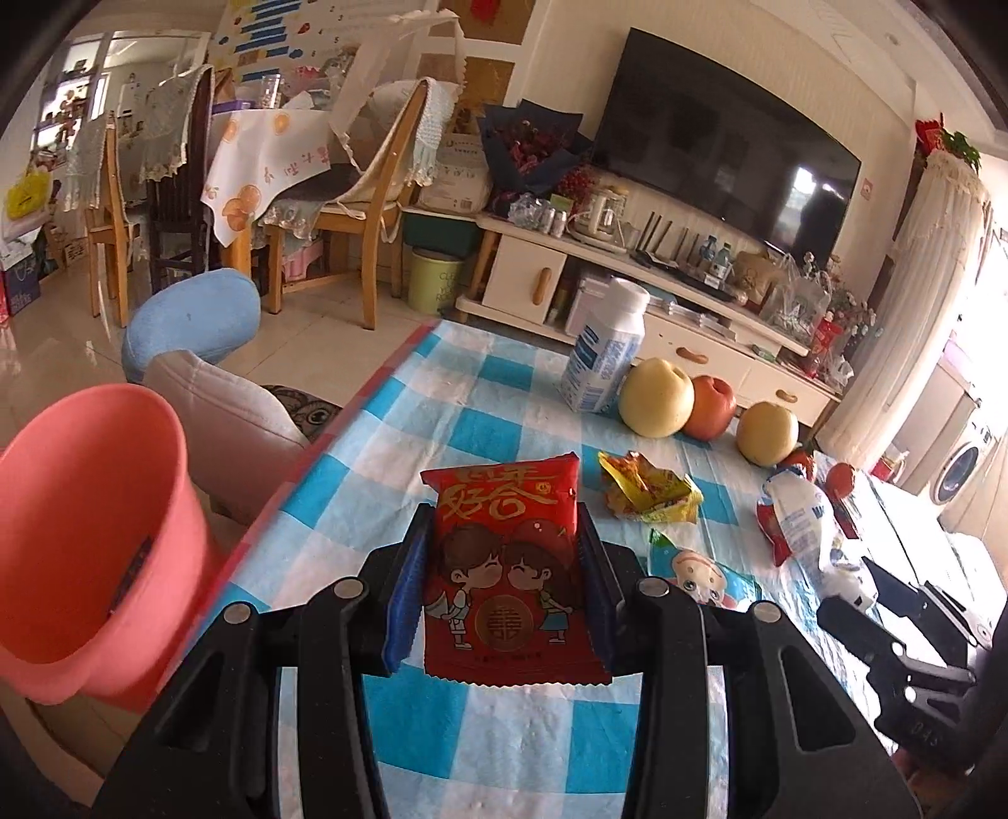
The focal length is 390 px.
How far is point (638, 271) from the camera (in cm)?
127.2
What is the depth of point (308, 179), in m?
1.047
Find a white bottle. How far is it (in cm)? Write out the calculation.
Position in the image: (607, 345)
Edges: (579, 335), (633, 360)
Size in the image = √((633 − 579)² + (360 − 335)²) = 60 px
Actual size ≈ 5.7 cm
Depth = focal length × actual size / size in the image = 390 × 5.7 / 60 = 37.0 cm
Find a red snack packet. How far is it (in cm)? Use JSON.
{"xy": [505, 589], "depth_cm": 9.7}
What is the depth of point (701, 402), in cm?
38.2
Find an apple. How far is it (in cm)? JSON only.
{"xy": [656, 396], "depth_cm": 35.1}
